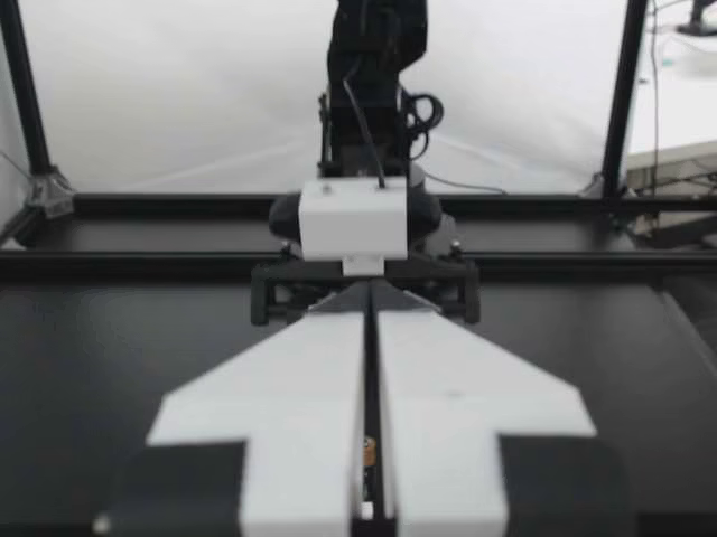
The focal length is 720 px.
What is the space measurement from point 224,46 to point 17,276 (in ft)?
1.17

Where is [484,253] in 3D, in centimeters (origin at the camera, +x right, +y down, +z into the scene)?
(11.0, -1.2, 76.0)

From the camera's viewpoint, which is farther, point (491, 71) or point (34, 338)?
point (491, 71)

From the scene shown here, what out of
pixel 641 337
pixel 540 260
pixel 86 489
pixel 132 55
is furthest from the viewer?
pixel 132 55

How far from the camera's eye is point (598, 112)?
90.4cm

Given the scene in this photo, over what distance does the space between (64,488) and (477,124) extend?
636 mm

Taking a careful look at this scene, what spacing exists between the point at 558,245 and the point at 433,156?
217 mm

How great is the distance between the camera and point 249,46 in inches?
34.01

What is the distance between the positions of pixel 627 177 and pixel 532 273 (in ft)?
1.10

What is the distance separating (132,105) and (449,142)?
403mm

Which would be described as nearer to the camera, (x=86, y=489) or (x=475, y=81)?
(x=86, y=489)

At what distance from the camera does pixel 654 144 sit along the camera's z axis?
1.02 metres

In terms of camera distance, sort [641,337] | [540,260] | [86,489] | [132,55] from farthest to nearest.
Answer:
1. [132,55]
2. [540,260]
3. [641,337]
4. [86,489]

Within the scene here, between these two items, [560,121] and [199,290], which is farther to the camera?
[560,121]

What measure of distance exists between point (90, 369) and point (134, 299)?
113 mm

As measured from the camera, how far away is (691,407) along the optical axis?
559 mm

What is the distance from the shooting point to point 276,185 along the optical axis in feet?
3.10

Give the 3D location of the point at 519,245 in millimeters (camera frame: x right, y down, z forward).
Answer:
(157, -22, 811)

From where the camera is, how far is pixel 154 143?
92.0 centimetres

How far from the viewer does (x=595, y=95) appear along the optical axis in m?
0.90

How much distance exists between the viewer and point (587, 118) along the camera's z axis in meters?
0.91

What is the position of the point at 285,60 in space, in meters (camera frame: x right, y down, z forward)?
(-0.117, -0.249, 0.872)

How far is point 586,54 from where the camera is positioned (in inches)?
34.27
